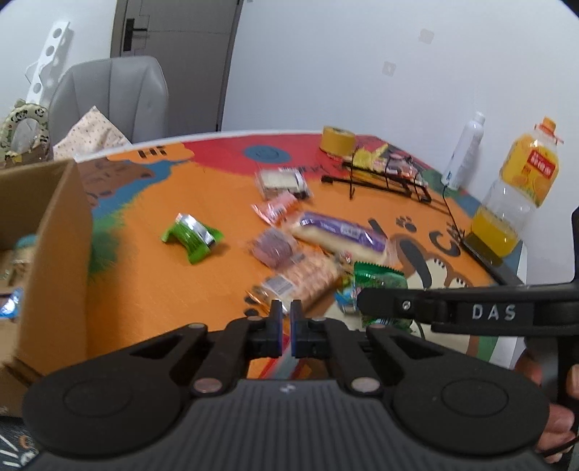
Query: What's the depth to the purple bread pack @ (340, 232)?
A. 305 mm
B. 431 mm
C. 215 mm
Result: A. 305 mm
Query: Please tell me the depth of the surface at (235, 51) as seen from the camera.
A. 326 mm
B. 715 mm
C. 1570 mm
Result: C. 1570 mm
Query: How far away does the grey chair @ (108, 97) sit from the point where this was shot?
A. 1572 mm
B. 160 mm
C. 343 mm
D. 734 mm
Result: D. 734 mm
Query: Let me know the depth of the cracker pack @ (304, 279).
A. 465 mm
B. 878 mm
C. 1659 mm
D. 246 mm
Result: D. 246 mm
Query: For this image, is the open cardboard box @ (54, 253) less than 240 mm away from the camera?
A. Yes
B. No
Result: A. Yes
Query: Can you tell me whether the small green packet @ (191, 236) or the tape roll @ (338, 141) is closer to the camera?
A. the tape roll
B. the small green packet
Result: B. the small green packet
